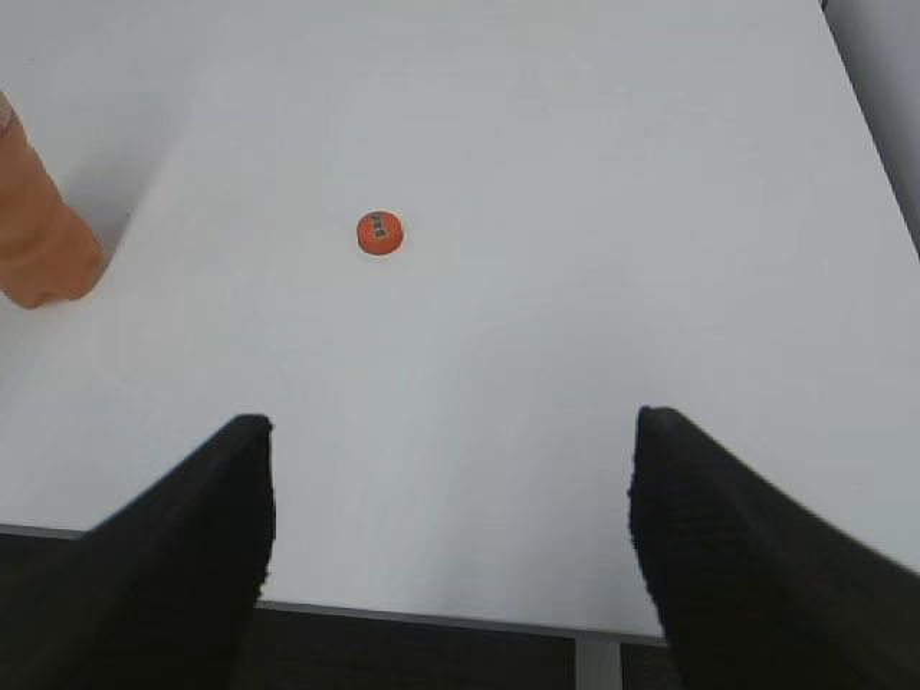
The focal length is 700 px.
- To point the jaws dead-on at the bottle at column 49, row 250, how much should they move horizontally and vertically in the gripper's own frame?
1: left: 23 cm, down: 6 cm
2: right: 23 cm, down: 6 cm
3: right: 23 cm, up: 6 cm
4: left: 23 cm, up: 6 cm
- 1
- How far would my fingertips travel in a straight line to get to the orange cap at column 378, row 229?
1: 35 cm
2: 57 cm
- 1
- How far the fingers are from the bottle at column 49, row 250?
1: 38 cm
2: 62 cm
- 1
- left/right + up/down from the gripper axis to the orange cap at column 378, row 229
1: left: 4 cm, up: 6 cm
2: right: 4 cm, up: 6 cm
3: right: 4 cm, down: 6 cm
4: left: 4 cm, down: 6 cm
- 4
